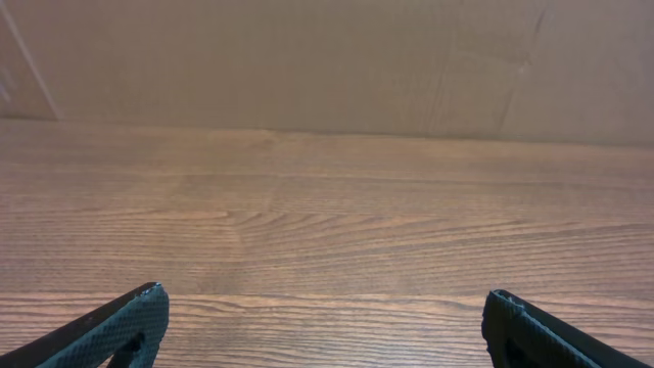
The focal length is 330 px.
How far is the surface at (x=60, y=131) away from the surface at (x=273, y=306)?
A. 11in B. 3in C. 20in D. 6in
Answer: C
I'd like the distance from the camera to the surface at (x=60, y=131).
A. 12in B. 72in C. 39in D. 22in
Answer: D
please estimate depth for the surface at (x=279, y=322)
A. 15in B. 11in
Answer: B
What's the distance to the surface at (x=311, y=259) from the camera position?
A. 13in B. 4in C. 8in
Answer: A
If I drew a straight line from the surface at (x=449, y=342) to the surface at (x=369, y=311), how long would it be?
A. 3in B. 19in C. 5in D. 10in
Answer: A
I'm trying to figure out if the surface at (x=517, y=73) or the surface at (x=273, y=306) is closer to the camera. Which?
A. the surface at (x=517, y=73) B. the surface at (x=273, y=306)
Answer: B
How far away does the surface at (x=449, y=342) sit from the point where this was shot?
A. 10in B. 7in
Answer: A
